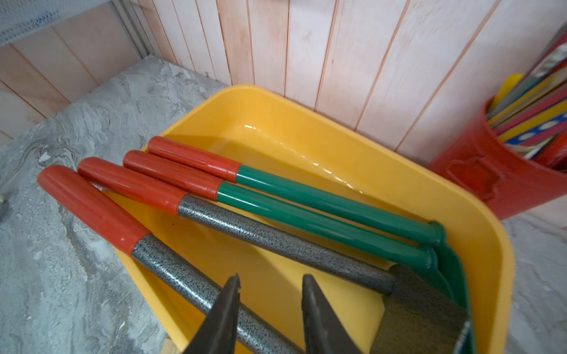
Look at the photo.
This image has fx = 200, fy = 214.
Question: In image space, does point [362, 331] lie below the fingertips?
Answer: Yes

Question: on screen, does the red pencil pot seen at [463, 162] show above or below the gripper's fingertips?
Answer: Above

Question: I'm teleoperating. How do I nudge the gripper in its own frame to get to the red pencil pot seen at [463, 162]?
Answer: Right 7.3 inches, up 0.4 inches and forward 4.6 inches

